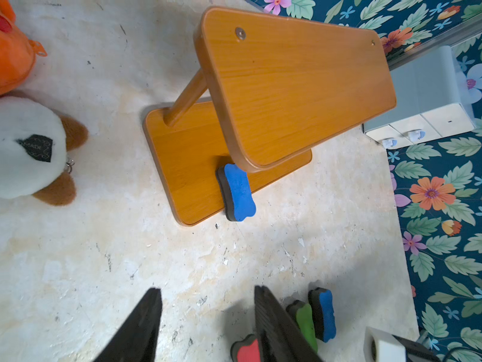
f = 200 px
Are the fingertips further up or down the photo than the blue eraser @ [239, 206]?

Down.

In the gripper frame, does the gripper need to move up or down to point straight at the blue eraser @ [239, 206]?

Down.

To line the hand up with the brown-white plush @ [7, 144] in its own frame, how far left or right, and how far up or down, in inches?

Left by 5.8in, up by 1.8in.

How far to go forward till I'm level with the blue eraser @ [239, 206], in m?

0.151m.

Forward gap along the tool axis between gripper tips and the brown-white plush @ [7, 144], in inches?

3.1in.

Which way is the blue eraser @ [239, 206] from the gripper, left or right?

Right.

